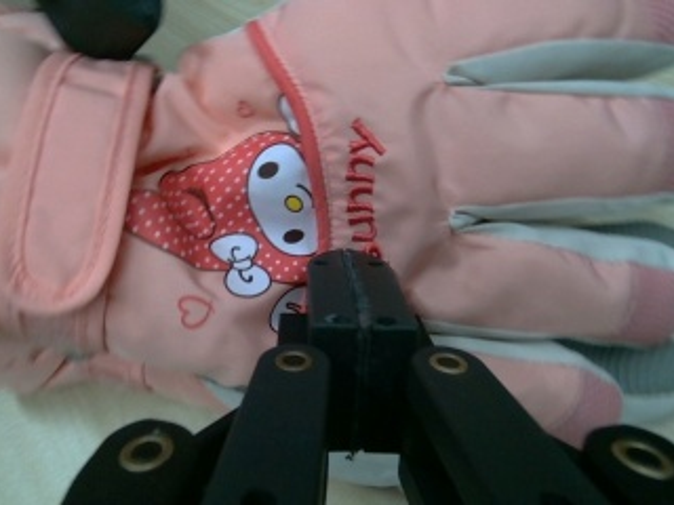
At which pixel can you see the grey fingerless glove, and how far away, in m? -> I can't spot any grey fingerless glove.
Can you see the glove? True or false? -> true
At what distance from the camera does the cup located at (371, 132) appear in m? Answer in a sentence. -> I don't see any cup in this image.
